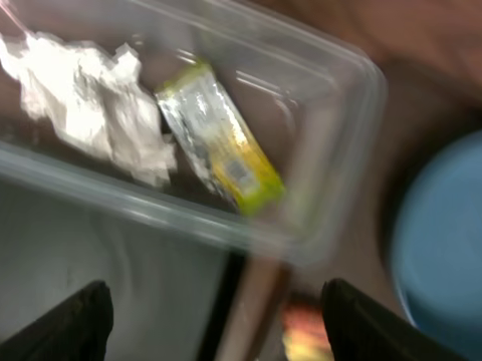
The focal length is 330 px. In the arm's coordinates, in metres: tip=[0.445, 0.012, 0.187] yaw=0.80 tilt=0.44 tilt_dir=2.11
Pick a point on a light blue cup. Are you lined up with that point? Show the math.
Light blue cup: at (463, 237)
Going straight down, the gripper lands at: (191, 231)
Gap right in the picture ≈ 0.266 m
Gap up in the picture ≈ -0.024 m
Picture right, in the arm's axes = (cos(yaw), sin(yaw)) = (cos(0.80), sin(0.80)) = (0.697, 0.717)
Picture up, in the arm's axes = (-sin(yaw), cos(yaw)) = (-0.717, 0.697)
Move = gap right × picture right + gap up × picture up = 0.266 × (0.697, 0.717) + (-0.024) × (-0.717, 0.697) = (0.203, 0.174) m
Target = tip + move = (0.445, 0.012) + (0.203, 0.174) = (0.648, 0.186) m
Length of the move = √(0.203² + 0.174²) = 0.267 m
Lined up (within 0.02 m)? 0.267 ≥ 0.02, so no
